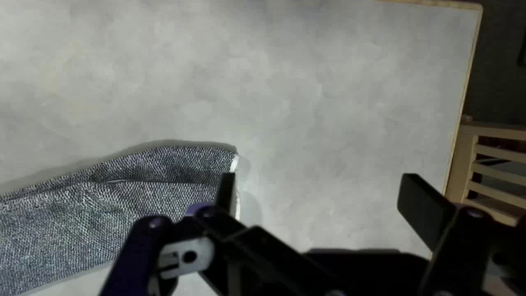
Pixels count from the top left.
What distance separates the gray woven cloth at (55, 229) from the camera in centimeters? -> 38 centimetres
